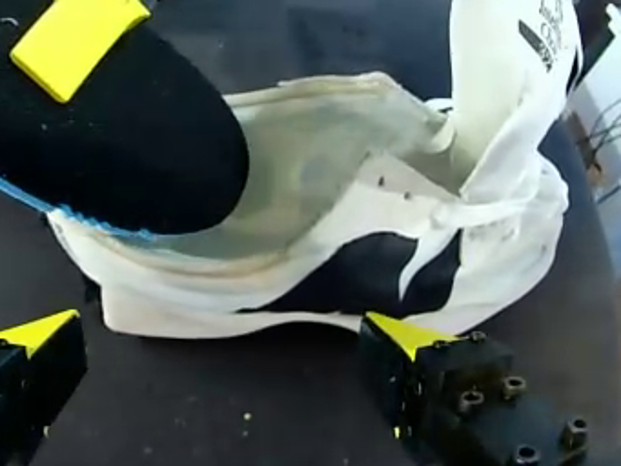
The camera is separated from point (390, 68) by 301 millimetres.
Of the two, point (394, 228) and point (64, 201), the one nearest the camera is point (64, 201).
By my estimate, point (456, 273) is 171 millimetres from the camera.
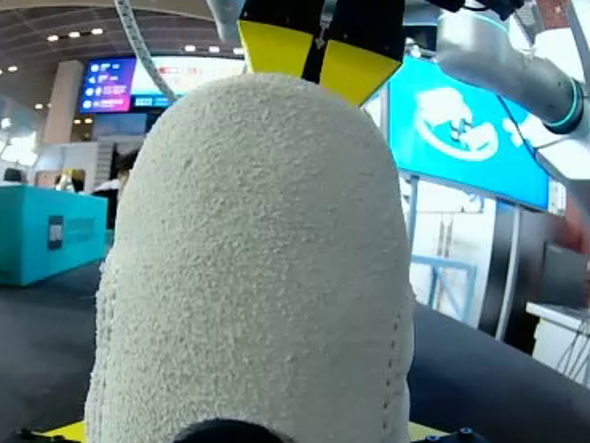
The camera is separated from point (200, 183) by 57 millimetres.
Of the two, point (104, 211) and point (451, 141), the one nearest the camera is point (104, 211).
By my estimate, point (507, 231) is 1768 millimetres from the camera.
